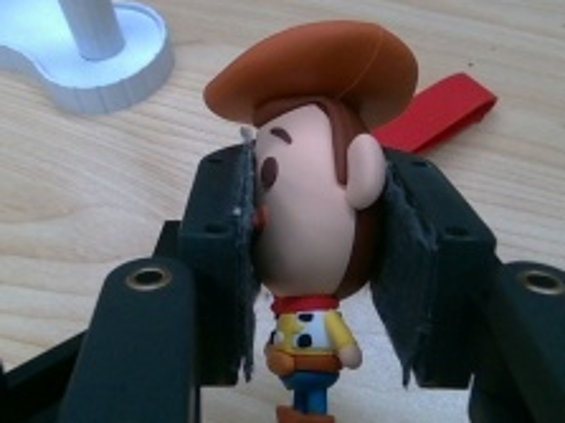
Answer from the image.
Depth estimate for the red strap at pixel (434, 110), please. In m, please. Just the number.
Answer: 0.206
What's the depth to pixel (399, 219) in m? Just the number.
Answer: 0.091
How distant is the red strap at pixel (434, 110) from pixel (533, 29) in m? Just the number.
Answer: 0.081
